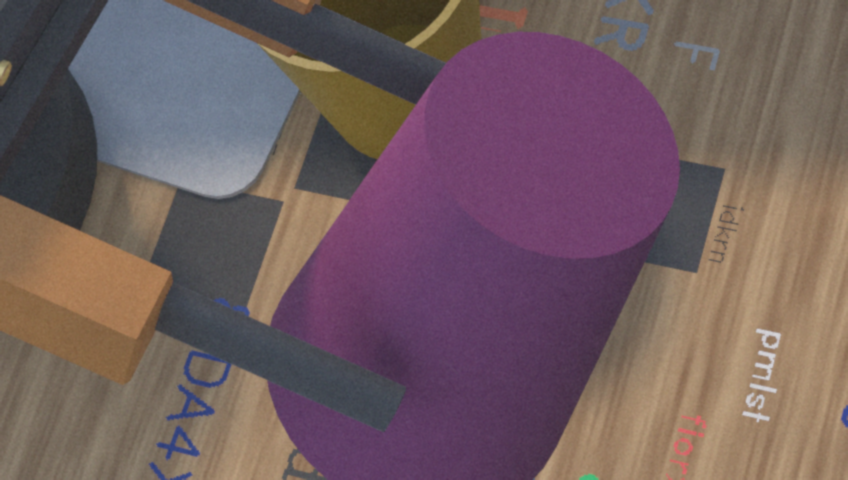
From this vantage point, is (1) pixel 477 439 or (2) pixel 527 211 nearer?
(2) pixel 527 211

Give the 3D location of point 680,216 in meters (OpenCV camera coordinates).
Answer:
(0.090, -0.008, 0.675)

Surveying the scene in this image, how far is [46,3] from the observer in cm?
37.9

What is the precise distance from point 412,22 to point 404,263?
0.370 meters

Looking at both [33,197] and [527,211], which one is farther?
[33,197]

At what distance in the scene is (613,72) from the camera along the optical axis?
365mm

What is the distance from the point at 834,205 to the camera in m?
0.665

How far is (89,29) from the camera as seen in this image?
402mm

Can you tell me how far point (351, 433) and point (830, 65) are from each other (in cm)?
34.4

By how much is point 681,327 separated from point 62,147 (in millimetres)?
229

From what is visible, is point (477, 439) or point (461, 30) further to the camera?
point (461, 30)

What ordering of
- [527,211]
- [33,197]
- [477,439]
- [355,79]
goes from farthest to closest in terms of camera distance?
[33,197] > [355,79] > [477,439] > [527,211]

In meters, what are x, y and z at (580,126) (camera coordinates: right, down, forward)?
(0.029, -0.021, 0.357)

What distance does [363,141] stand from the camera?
68.7cm

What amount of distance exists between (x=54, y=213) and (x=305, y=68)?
127 millimetres

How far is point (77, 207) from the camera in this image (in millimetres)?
705

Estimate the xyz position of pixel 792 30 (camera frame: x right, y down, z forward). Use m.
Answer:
(0.133, -0.075, 0.695)

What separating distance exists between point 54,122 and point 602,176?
1.252 ft

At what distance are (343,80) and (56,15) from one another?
0.238 meters

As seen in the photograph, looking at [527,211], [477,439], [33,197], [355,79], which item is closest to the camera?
[527,211]

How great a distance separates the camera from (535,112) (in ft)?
1.167

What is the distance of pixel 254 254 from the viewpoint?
2.299ft

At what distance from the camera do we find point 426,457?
396 millimetres
